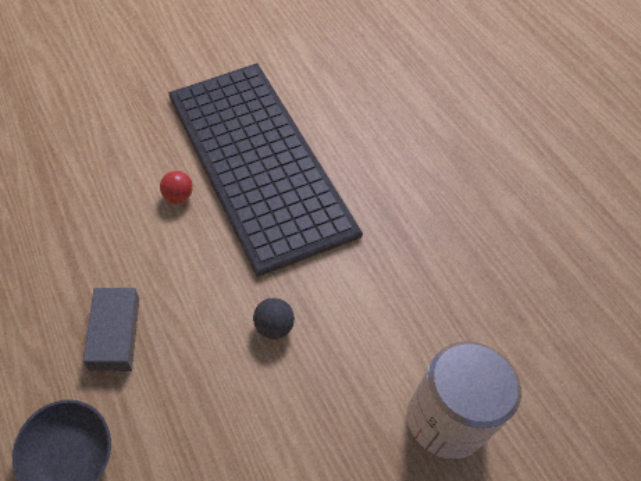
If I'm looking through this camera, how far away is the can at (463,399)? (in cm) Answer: 56.0
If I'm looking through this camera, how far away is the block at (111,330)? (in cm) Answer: 65.4
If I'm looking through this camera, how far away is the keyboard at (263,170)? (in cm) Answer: 78.7
